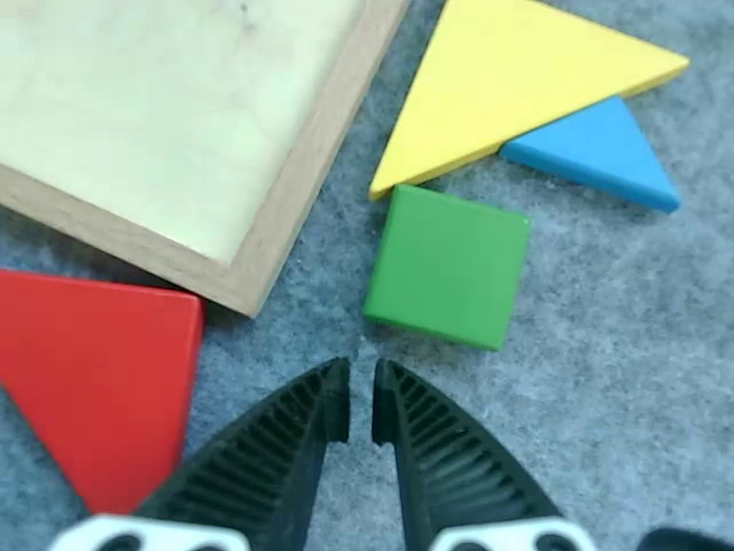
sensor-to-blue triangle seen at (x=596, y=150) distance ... 5 inches
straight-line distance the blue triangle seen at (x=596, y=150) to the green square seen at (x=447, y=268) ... 2 inches
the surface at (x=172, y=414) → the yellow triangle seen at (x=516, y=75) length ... 5 inches
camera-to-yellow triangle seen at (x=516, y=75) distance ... 5 inches
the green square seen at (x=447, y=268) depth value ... 5 inches
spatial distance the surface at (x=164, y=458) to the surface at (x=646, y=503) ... 5 inches
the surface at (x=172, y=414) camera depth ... 5 inches
